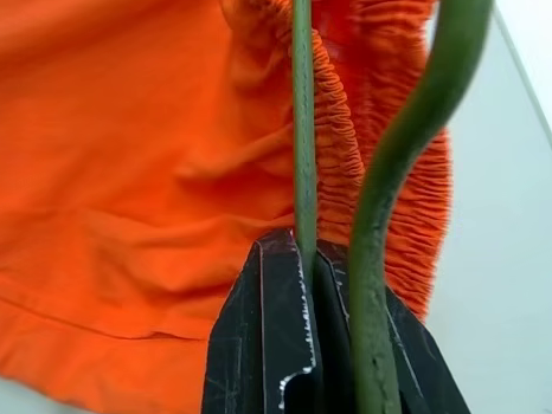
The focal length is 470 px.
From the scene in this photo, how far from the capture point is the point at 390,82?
0.334ft

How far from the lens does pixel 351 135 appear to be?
0.331 ft

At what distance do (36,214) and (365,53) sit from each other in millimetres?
165

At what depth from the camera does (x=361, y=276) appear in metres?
0.063

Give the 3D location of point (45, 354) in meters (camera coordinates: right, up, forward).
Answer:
(-0.096, -0.062, 0.192)

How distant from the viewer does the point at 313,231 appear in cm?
8.4

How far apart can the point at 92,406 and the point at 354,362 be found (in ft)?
0.534

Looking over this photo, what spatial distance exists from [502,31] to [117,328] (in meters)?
0.294

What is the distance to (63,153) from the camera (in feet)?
0.693

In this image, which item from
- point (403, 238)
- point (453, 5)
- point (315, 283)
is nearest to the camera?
point (453, 5)

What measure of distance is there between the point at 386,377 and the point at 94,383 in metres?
0.164

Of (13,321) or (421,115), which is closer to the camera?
(421,115)

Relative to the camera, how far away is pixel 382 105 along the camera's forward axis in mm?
105

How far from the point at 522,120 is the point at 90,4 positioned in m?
0.256

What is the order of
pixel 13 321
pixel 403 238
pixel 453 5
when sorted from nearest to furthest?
pixel 453 5, pixel 403 238, pixel 13 321

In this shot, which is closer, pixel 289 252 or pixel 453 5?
pixel 453 5

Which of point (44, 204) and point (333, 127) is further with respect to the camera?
point (44, 204)

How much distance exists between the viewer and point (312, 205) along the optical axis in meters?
0.086

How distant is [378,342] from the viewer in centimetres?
6.0

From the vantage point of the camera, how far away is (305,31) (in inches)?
3.49

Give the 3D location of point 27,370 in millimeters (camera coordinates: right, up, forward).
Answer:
(-103, -68, 190)

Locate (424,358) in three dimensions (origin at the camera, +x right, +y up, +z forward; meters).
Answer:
(0.020, -0.020, 0.062)
